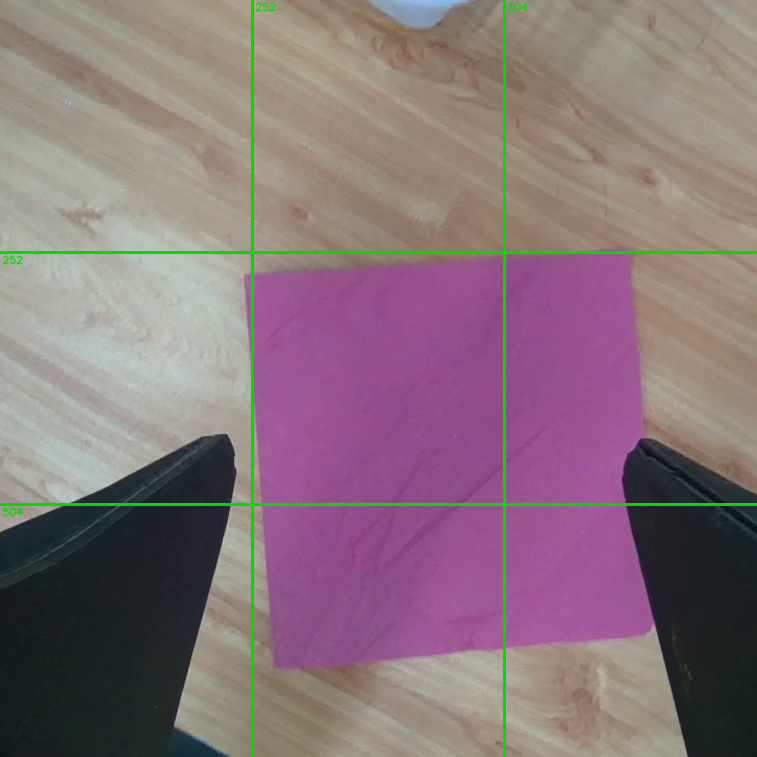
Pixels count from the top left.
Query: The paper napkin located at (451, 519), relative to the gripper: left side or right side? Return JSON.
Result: {"estimate": "right"}
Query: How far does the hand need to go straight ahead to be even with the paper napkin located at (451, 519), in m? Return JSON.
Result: {"estimate_m": 0.083}
